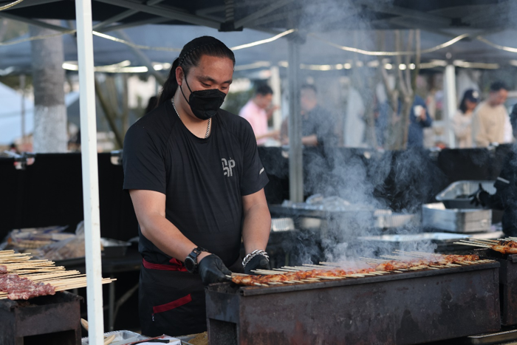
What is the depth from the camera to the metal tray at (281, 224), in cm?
514.1
